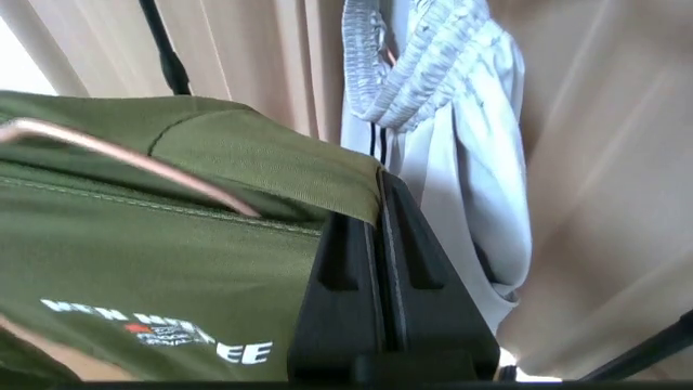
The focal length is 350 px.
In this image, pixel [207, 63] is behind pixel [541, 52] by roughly 10.5 inches.
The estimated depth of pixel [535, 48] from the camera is 18.6 inches.
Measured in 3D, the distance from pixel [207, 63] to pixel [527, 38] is 23.8 inches.
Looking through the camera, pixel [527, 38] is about 18.5 inches away.
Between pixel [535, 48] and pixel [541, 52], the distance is 0.4 inches.
